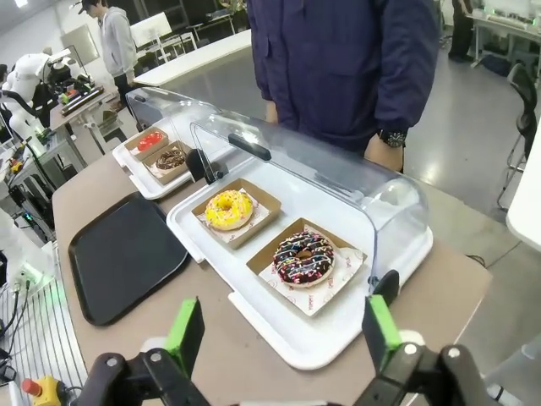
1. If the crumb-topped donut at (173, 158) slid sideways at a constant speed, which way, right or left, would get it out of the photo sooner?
Left
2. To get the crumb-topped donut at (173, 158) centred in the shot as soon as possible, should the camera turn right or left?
Left
